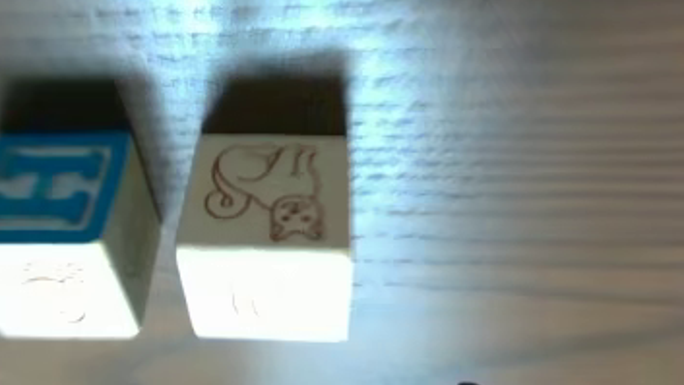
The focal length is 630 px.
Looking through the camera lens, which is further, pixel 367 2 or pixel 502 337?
pixel 502 337

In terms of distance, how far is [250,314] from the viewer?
118 millimetres

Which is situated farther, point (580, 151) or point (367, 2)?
point (580, 151)

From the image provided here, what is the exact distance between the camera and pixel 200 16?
107 mm

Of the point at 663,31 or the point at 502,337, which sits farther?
the point at 502,337

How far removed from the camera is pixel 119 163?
118 mm

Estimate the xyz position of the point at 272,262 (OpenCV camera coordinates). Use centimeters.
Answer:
(-1.2, 1.2, 10.7)

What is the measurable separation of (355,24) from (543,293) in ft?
0.30

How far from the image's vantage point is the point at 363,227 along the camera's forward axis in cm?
14.6

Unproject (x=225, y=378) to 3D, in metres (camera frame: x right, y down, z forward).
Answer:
(-0.037, 0.060, 0.198)

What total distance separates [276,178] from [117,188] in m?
0.03

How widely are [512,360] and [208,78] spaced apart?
0.417 feet

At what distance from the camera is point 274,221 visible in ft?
0.36

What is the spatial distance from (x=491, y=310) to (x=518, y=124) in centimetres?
6.4

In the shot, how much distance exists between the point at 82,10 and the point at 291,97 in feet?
0.13

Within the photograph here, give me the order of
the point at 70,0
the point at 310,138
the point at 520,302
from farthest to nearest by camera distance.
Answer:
the point at 520,302
the point at 310,138
the point at 70,0

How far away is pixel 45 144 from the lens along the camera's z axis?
0.12 meters

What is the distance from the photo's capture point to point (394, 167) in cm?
13.2

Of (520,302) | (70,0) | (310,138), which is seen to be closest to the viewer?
(70,0)

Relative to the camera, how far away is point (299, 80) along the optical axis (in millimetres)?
117

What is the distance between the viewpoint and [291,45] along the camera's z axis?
11.1 cm

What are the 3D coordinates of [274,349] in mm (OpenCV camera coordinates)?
(-20, 47, 185)

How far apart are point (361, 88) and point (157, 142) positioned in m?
0.04
